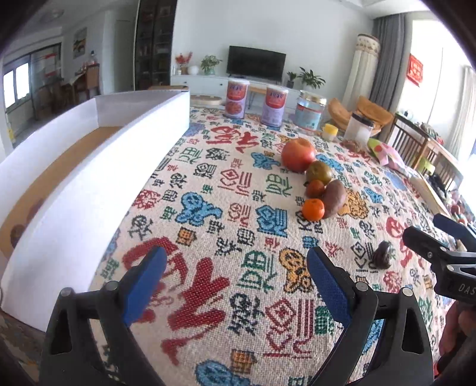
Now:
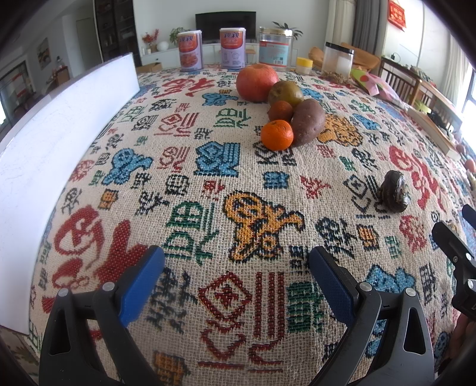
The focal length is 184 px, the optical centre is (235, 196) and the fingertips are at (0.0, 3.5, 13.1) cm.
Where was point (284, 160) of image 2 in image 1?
[315, 229]
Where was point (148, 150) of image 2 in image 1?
[216, 201]
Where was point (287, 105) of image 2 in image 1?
[321, 185]
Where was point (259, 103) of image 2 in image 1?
[297, 173]
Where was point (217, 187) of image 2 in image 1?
[274, 243]
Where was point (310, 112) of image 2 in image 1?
[337, 194]
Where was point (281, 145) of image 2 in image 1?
[316, 218]
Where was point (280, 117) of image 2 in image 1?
[315, 194]
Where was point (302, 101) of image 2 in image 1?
[331, 182]
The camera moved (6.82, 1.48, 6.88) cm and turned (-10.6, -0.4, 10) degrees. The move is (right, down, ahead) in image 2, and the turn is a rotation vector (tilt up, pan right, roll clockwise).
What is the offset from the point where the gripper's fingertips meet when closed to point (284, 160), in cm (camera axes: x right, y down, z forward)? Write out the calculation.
Match in image 1: (315, 229)
Lens distortion: too large to triangulate
Estimated depth ≈ 16.6 cm
Right of the camera ≈ 4.6 cm
Down from the camera ≈ -3.4 cm
Offset = (right, down, depth) - fingertips = (4.6, -3.4, 16.6) - (0.0, 3.5, 13.1) = (4.6, -6.9, 3.5) cm
Between the fingers? no
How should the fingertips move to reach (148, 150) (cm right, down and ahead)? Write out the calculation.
Match in image 1: (216, 201)
Lens distortion: too large to triangulate
Estimated depth ≈ 18.1 cm
Right of the camera ≈ -9.5 cm
Down from the camera ≈ -5.1 cm
Offset = (right, down, depth) - fingertips = (-9.5, -5.1, 18.1) - (0.0, 3.5, 13.1) = (-9.5, -8.6, 5.0) cm
Between the fingers? no
